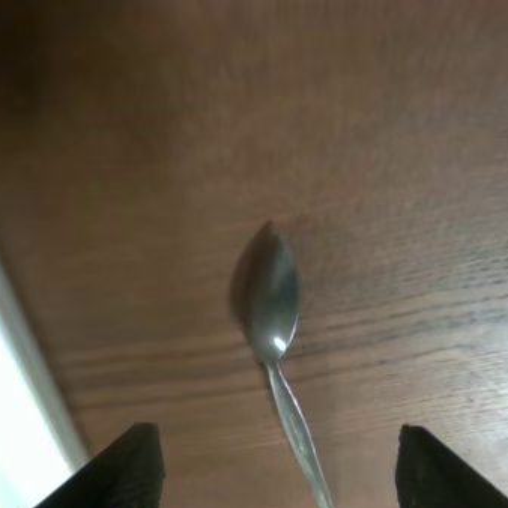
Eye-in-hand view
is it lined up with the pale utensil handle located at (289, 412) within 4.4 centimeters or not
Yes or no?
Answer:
no
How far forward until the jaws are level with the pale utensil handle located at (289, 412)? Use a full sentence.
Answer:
Moving straight along its axis, the tool tip reaches the level of the pale utensil handle located at (289, 412) after 8.7 centimeters.
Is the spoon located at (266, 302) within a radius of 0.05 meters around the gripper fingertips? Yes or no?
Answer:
no
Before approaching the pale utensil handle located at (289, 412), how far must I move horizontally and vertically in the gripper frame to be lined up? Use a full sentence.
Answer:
Move the gripper 0.6 centimeters to the right and 6.7 centimeters down.
